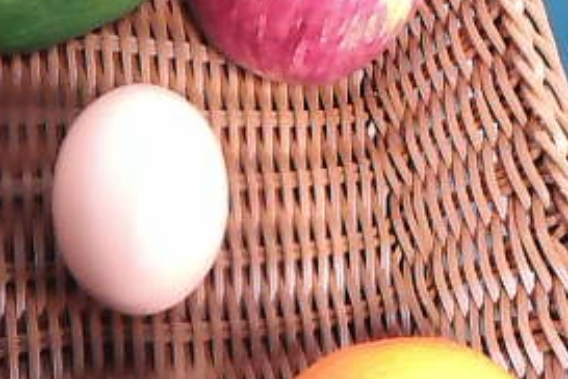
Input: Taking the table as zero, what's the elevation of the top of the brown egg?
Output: approximately 5.4 centimetres
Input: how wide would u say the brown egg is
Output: approximately 4.2 centimetres
